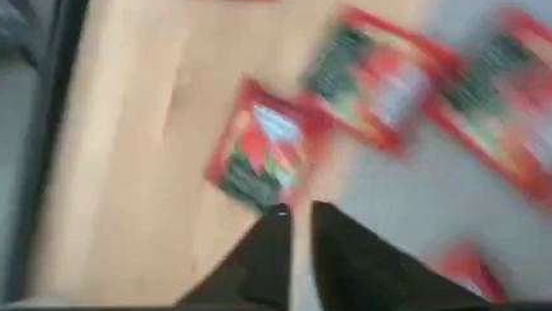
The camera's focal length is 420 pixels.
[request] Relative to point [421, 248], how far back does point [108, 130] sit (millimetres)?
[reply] 110 mm
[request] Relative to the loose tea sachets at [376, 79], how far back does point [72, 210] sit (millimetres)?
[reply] 124 mm
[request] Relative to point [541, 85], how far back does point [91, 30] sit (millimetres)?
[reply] 146 mm
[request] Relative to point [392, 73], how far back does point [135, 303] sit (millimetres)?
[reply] 109 mm
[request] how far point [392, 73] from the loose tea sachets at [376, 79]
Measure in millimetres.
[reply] 9 mm
